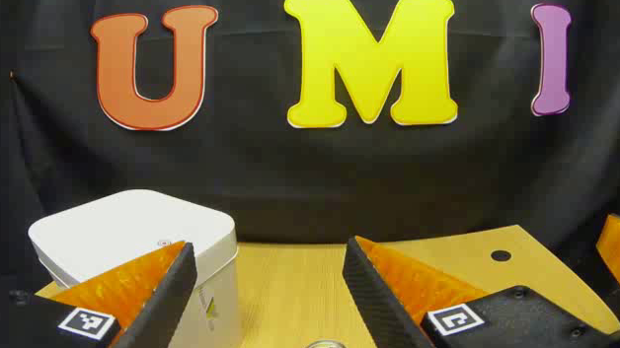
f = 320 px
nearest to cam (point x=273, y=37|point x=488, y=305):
point x=488, y=305
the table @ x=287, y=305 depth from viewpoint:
539 millimeters
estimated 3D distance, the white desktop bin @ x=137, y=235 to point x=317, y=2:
525 millimeters
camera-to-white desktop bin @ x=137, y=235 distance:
290 millimeters
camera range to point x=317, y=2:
503 millimeters
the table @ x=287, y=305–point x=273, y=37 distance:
565 millimeters
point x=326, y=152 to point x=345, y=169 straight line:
55 millimeters
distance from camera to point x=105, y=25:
502 millimeters
